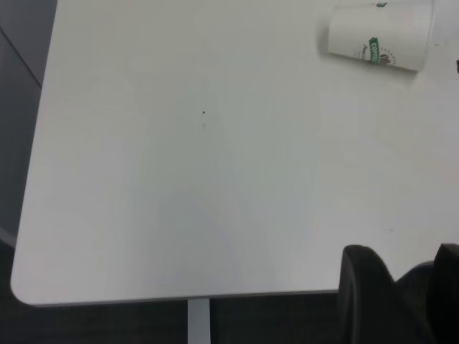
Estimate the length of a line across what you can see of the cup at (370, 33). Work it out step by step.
Real size ≈ 11.8 cm
Endpoints: (328, 31), (430, 36)
Size in the image = √((430 - 328)² + (36 - 31)²) = 102 px
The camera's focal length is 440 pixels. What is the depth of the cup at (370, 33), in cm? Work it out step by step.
Distance from the camera = focal length · real size / size in the image = 440 · 11.8 / 102 = 50.9 cm
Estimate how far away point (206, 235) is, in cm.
49.5
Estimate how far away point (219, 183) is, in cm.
52.1
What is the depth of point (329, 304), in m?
1.275
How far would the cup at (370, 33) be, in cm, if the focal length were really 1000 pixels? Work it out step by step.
Distance from the camera = focal length · real size / size in the image = 1000 · 11.8 / 102 = 115.7 cm
